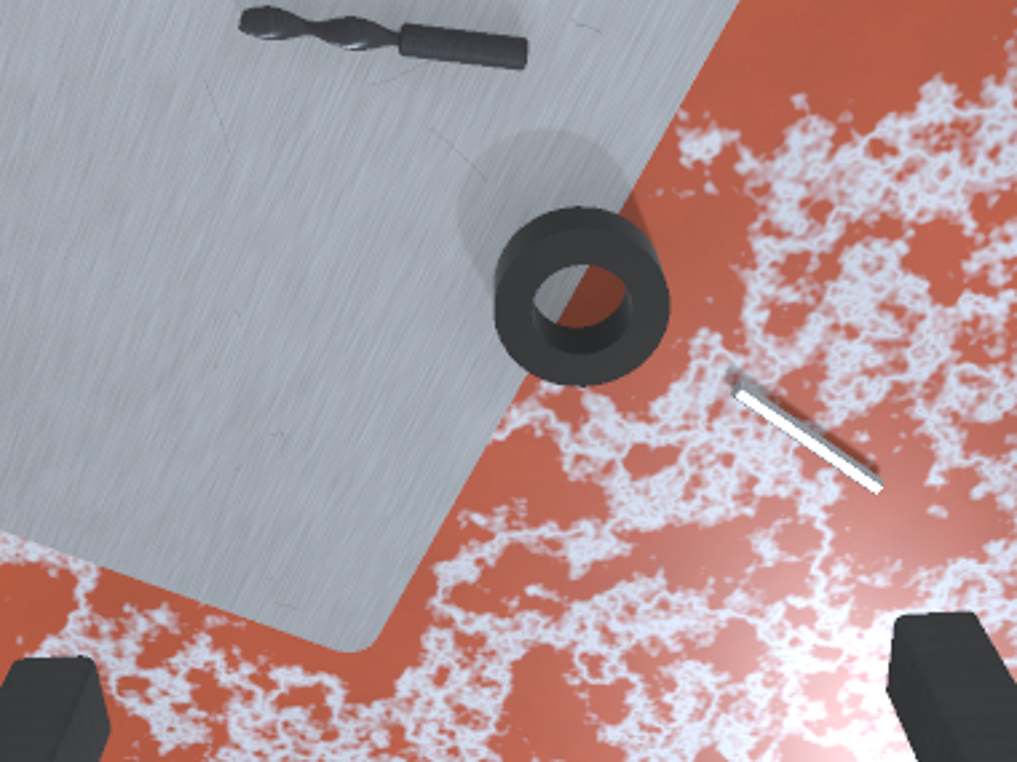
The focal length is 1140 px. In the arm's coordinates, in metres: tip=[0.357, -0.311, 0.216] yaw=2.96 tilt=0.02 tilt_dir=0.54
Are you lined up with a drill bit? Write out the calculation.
Drill bit: pixel (378, 36)
Spot straight below the gripper: (494, 98)
Offset right in the picture ≈ -0.033 m
Offset up in the picture ≈ 0.022 m
Picture right, in the arm's axes = (cos(yaw), sin(yaw)) = (cos(2.96), sin(2.96)) = (-0.984, 0.181)
Picture up, in the arm's axes = (-sin(yaw), cos(yaw)) = (-0.181, -0.984)
Move = offset right × picture right + offset up × picture up = -0.033 × (-0.984, 0.181) + 0.022 × (-0.181, -0.984) = (0.028, -0.028) m
Target = tip + move = (0.357, -0.311) + (0.028, -0.028) = (0.385, -0.339) m
Distance to move = √(0.028² + (-0.028)²) = 0.040 m
Lined up (within 0.02 m)? 0.040 ≥ 0.02, so no
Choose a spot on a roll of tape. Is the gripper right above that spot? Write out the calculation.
Roll of tape: pixel (595, 340)
Spot straight below the gripper: (494, 98)
Offset right in the picture ≈ 0.029 m
Offset up in the picture ≈ -0.081 m
Picture right, in the arm's axes = (cos(yaw), sin(yaw)) = (cos(2.96), sin(2.96)) = (-0.984, 0.181)
Picture up, in the arm's axes = (-sin(yaw), cos(yaw)) = (-0.181, -0.984)
Move = offset right × picture right + offset up × picture up = 0.029 × (-0.984, 0.181) + (-0.081) × (-0.181, -0.984) = (-0.014, 0.085) m
Target = tip + move = (0.357, -0.311) + (-0.014, 0.085) = (0.343, -0.226) m
Distance to move = √((-0.014)² + 0.085²) = 0.086 m
Lined up (within 0.02 m)? 0.086 ≥ 0.02, so no
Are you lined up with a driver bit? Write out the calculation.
Driver bit: pixel (806, 437)
Spot straight below the gripper: (494, 98)
Offset right in the picture ≈ 0.103 m
Offset up in the picture ≈ -0.127 m
Picture right, in the arm's axes = (cos(yaw), sin(yaw)) = (cos(2.96), sin(2.96)) = (-0.984, 0.181)
Picture up, in the arm's axes = (-sin(yaw), cos(yaw)) = (-0.181, -0.984)
Move = offset right × picture right + offset up × picture up = 0.103 × (-0.984, 0.181) + (-0.127) × (-0.181, -0.984) = (-0.078, 0.144) m
Target = tip + move = (0.357, -0.311) + (-0.078, 0.144) = (0.279, -0.167) m
Distance to move = √((-0.078)² + 0.144²) = 0.164 m
Lined up (within 0.02 m)? 0.164 ≥ 0.02, so no
